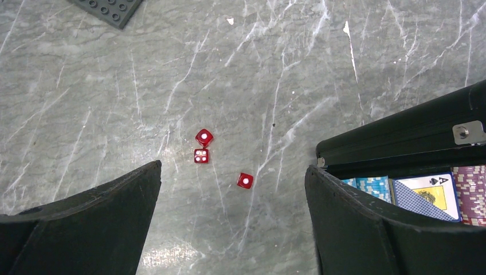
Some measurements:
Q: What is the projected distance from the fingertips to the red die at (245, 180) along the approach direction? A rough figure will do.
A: Still 7 cm.
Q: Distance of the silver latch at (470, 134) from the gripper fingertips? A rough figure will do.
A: Something like 12 cm.
